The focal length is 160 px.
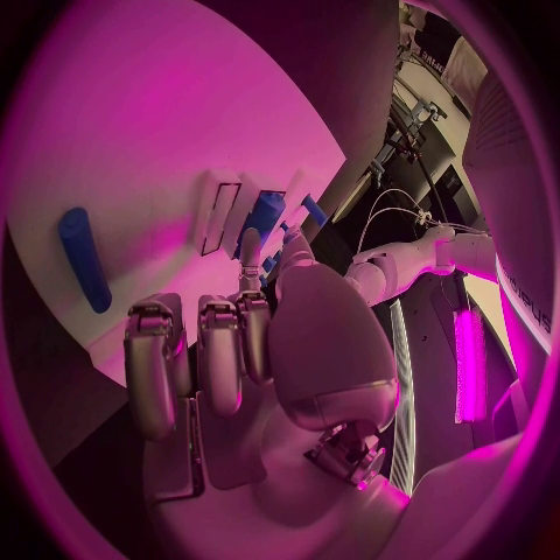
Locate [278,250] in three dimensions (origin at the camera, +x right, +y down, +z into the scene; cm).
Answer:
(0.5, -4.7, 31.2)

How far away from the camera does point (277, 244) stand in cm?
28.2

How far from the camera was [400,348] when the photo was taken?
2047mm

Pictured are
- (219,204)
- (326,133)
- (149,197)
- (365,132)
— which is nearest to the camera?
(149,197)

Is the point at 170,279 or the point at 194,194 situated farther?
the point at 170,279

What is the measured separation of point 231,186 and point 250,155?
0.092ft

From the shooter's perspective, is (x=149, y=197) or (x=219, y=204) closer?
(x=149, y=197)

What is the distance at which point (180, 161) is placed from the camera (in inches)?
2.54

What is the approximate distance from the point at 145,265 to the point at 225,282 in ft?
0.477

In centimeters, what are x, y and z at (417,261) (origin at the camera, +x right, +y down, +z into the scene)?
(37.2, -3.8, 31.3)

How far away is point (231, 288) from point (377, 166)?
1312 mm

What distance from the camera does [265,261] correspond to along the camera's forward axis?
0.941 feet

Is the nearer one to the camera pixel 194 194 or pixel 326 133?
pixel 194 194

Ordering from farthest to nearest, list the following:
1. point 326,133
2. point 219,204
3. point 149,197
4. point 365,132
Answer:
point 365,132
point 326,133
point 219,204
point 149,197

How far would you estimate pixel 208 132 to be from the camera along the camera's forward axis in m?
0.065

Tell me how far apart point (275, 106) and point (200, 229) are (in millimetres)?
87

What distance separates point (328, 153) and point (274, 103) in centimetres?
13.7

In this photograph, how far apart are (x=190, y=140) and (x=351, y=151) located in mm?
314

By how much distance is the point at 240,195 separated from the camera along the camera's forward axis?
0.348 feet

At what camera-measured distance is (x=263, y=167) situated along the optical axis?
11.8 centimetres

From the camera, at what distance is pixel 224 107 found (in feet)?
0.199

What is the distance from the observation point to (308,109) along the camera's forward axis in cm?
10.1

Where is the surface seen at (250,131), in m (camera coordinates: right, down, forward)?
(-0.016, -0.077, 0.083)
